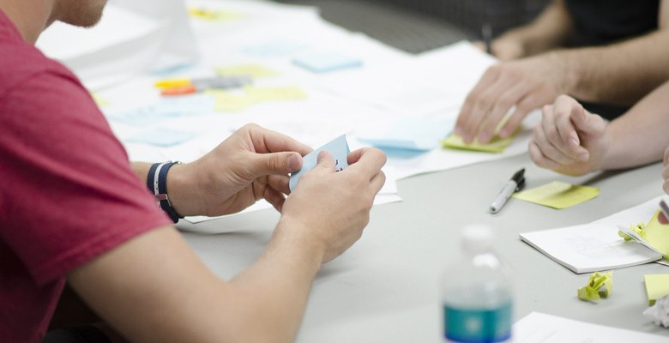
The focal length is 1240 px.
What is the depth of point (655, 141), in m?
1.443
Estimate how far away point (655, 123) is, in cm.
144.6
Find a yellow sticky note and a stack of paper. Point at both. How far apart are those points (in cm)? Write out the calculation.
Yellow sticky note: pixel (558, 195), depth ~ 137.5 cm
Stack of paper: pixel (596, 242), depth ~ 125.0 cm
Gap in the image plane ~ 4.8 cm
Depth gap = 137.5 - 125.0 = 12.5 cm
Total distance = sqrt(gap in the image plane**2 + depth gap**2) = sqrt(4.8**2 + 12.5**2) = 13.4 cm
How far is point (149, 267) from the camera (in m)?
1.025
